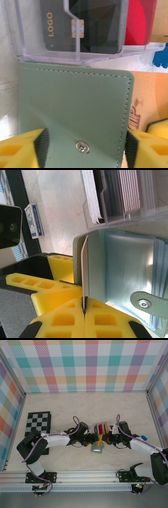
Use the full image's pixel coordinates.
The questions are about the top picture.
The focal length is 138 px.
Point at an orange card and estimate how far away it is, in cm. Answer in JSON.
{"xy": [153, 98], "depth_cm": 9.0}
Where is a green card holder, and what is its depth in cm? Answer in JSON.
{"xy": [76, 101], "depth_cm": 8.1}
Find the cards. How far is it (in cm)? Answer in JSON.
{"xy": [58, 28], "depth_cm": 9.2}
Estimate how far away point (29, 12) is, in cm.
9.5
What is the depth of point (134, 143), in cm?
7.2
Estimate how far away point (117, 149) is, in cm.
7.8
